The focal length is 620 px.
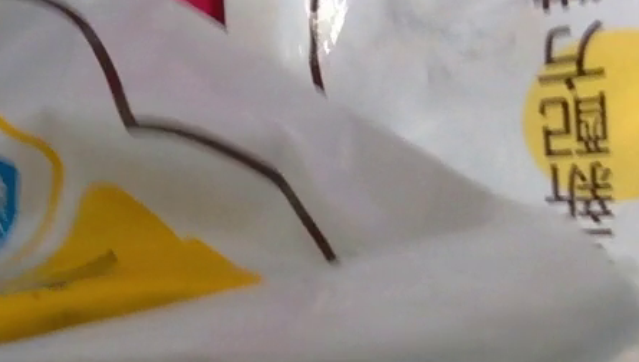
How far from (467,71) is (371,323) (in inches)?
3.01

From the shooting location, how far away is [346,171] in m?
0.18

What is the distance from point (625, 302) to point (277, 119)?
10.8 centimetres

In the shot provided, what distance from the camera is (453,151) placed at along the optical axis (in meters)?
0.18

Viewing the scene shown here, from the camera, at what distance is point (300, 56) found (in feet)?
0.59

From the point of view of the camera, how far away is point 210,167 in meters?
0.17

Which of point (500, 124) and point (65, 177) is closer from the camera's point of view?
point (65, 177)

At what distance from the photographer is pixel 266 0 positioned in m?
0.18

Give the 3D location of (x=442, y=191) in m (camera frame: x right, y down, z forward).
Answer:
(0.034, 0.003, 0.183)

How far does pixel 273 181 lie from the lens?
173 mm

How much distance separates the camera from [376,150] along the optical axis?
18.1cm

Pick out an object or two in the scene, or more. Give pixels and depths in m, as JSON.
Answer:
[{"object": "bag", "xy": [210, 157], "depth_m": 0.169}]

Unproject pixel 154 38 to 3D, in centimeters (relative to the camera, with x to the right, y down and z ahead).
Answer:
(-4.7, -4.0, 17.3)

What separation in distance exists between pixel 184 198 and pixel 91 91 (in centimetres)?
3.9

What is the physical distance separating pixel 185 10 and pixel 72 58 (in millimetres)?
35

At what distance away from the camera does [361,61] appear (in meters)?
0.18

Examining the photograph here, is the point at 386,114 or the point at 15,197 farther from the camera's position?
the point at 386,114
